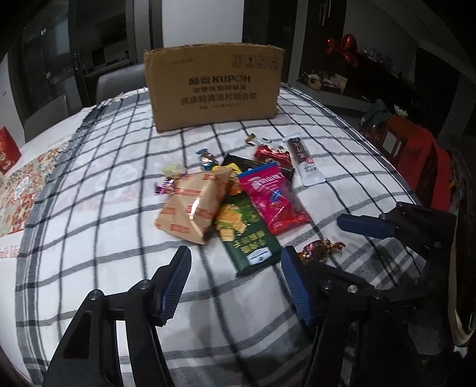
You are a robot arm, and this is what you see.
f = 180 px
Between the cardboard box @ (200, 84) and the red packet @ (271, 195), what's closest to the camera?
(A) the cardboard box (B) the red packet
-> (B)
